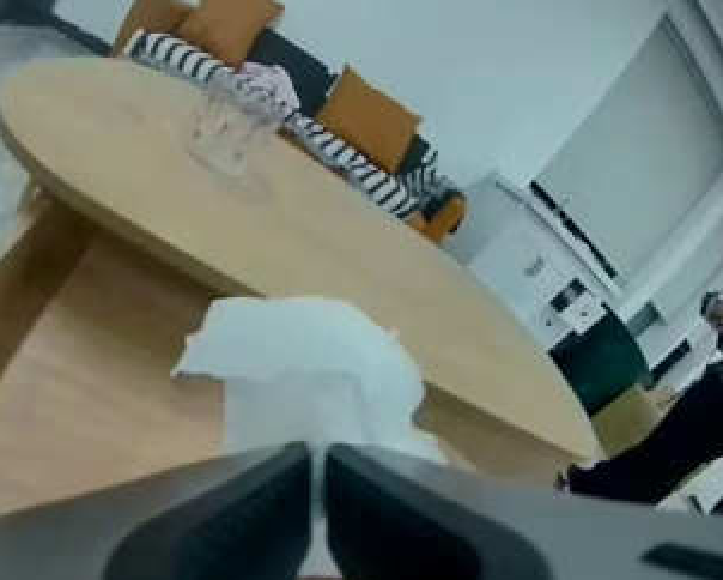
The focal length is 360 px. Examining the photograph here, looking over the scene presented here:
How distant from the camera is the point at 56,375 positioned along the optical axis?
214mm

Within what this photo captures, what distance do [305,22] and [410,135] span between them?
861 millimetres

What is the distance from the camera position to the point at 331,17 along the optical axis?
1671 millimetres

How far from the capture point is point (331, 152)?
1.454 metres

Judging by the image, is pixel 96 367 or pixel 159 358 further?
pixel 159 358

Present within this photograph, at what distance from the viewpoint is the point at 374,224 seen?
1.994 feet

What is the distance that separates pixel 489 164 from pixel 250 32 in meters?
1.600

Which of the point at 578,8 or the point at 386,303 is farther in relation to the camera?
the point at 578,8

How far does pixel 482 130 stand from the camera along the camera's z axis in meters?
2.072

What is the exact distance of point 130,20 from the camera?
3.482 feet

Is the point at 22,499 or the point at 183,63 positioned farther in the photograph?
the point at 183,63

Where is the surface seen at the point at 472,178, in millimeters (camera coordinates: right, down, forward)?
(721, -706, 2229)

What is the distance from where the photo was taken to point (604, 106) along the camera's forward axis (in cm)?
217.5

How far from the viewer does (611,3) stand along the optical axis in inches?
66.07

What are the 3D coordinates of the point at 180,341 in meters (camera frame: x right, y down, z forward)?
(-0.161, 0.048, 0.299)

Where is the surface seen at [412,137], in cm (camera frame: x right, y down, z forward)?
(31.1, -88.3, 200.6)

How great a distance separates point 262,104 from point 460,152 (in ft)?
6.728

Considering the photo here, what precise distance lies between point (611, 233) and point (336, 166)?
253.1 cm

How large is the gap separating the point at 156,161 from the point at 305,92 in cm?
173.6

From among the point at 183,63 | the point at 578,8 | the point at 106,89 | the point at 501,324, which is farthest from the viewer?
the point at 578,8

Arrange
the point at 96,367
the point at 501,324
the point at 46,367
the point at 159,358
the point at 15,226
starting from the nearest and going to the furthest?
the point at 15,226 → the point at 46,367 → the point at 96,367 → the point at 159,358 → the point at 501,324

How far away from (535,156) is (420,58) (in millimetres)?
976

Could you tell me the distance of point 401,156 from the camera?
1.940 m
